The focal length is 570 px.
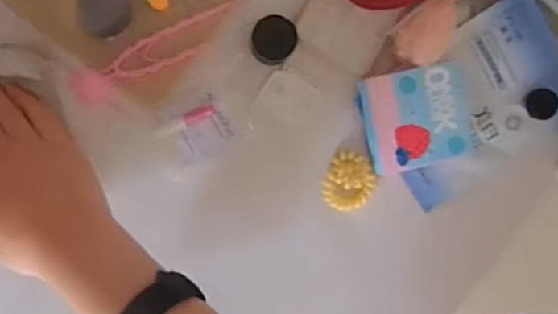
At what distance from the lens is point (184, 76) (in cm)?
43.8

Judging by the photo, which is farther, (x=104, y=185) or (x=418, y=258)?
(x=418, y=258)

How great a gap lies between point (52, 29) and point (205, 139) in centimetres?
13.5

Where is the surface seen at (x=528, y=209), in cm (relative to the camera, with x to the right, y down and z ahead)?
(21.3, 4.5, 47.7)

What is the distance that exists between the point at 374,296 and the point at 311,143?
0.441 ft

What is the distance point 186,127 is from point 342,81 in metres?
0.13

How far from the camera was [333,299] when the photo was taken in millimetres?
446

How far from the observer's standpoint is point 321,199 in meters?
0.45

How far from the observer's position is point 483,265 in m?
0.48

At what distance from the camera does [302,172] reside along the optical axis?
1.474ft

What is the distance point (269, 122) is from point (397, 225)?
0.13 metres

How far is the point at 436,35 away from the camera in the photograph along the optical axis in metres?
0.42

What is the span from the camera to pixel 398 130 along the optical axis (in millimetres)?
439

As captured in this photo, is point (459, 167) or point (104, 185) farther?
point (459, 167)

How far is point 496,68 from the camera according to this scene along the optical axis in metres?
0.46

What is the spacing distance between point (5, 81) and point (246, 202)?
0.20 meters

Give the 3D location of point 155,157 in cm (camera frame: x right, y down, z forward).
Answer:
(-9.2, 0.1, 43.2)

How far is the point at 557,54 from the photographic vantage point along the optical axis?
17.67 inches

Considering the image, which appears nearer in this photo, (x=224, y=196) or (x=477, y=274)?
(x=224, y=196)

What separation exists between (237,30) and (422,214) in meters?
0.21

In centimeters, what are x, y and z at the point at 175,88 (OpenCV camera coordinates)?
(-7.8, -5.2, 43.7)
